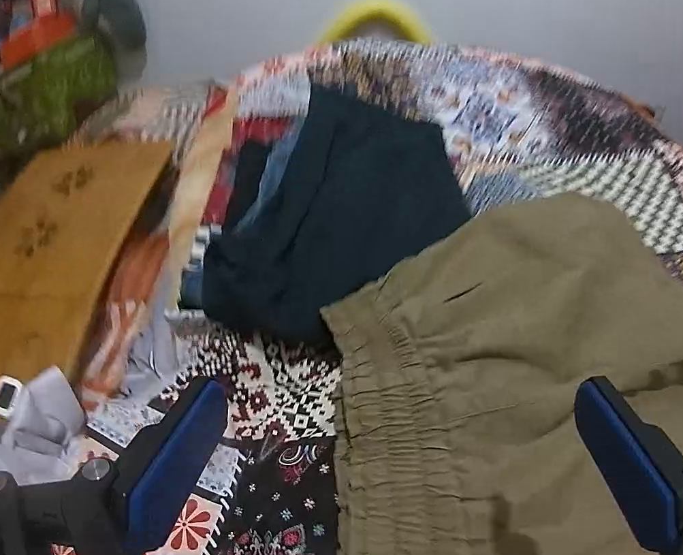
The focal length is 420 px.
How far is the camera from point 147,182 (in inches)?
22.44

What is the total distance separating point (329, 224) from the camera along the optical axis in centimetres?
39.3

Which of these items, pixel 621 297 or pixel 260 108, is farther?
pixel 260 108

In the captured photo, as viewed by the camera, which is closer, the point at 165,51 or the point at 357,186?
the point at 357,186

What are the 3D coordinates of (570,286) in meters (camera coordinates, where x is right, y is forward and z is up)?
(0.154, 0.253, -0.007)

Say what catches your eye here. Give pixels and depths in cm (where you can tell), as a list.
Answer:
- dark navy garment (330, 231): 38.8 cm
- wooden lap desk (31, 259)

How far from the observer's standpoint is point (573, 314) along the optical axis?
24.1 cm

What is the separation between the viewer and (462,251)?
1.074 feet

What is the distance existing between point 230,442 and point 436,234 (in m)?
0.26

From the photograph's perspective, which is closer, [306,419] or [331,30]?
[306,419]

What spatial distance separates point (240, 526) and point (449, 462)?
144 millimetres

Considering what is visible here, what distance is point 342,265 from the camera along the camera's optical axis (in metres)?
0.37

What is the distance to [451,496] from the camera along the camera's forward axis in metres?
0.16

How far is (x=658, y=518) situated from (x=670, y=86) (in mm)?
2028

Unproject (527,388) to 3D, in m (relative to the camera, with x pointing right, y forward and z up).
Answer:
(0.100, 0.208, -0.062)

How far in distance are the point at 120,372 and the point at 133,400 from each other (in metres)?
0.12

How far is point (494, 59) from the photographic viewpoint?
683 mm

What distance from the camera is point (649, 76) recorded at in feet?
4.14
